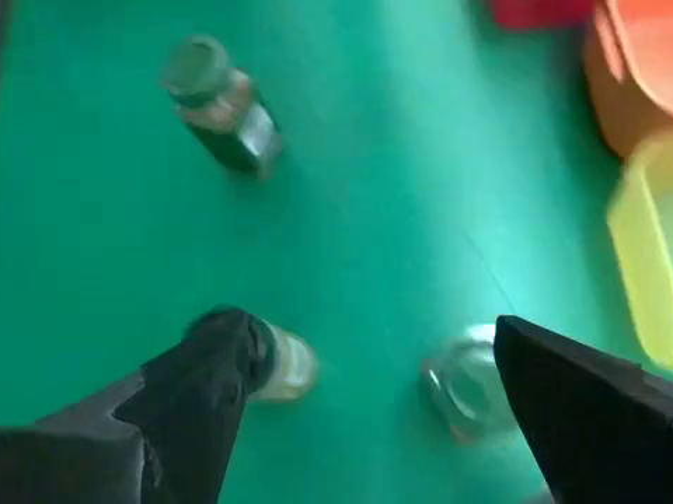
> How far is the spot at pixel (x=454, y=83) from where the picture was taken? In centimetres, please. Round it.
36 centimetres.
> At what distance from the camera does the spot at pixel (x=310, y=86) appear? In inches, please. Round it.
15 inches.
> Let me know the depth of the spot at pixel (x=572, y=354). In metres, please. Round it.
0.08 metres.
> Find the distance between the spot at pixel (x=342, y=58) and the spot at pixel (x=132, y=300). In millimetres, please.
260 millimetres.
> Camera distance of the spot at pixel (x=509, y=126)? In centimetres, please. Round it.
34 centimetres.
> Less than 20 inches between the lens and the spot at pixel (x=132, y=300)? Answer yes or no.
Yes.
